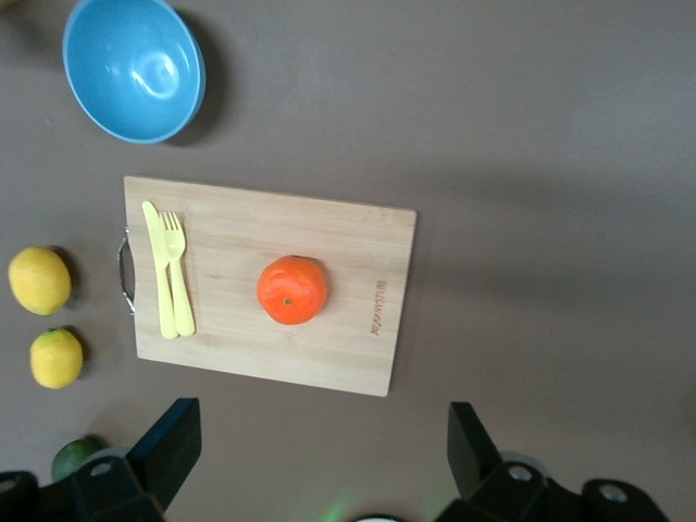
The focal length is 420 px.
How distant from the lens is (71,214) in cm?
50.6

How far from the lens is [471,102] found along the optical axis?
42.7 centimetres

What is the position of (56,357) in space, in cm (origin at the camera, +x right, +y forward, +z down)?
(-37.4, 52.9, 11.6)

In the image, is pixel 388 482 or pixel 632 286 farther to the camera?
pixel 388 482

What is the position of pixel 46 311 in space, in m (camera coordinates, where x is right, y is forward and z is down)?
(-0.369, 0.505, 0.056)

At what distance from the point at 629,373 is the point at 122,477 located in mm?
570

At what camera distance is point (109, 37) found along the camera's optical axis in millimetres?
408

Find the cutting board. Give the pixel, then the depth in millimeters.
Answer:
(234, 288), 505 millimeters

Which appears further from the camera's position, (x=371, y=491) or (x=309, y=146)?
(x=371, y=491)

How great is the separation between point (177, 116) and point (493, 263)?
0.375 meters

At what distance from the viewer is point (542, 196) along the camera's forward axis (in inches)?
17.72

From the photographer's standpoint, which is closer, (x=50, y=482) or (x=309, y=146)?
(x=309, y=146)

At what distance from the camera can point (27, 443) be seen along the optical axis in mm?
635

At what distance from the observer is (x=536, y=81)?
415 mm

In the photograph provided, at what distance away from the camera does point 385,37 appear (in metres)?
0.414

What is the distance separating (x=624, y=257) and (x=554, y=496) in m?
0.446

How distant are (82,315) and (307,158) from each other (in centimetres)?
37.0

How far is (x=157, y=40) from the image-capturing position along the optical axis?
0.417 meters
